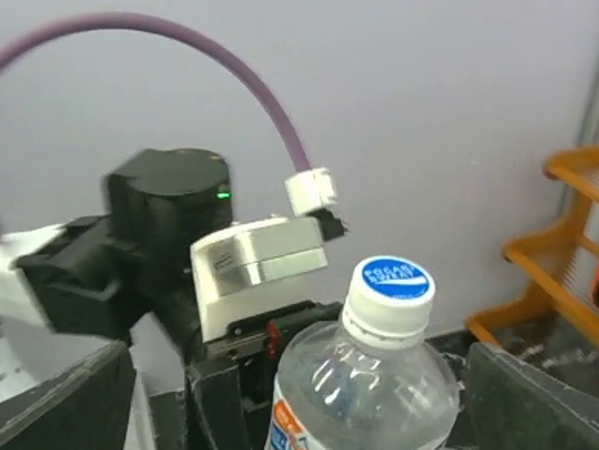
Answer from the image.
- Which would use up more space in a suitcase: the white cap near (392, 291) or the bottle near (364, 409)?
- the bottle
- Held at the same distance in front of a wrist camera, which would block more of the view, the bottle near (364, 409) or the white cap near (392, 291)?
- the bottle
- Would pulling the white cap near (392, 291) to the left bring it closer to the centre of the photo?
- yes
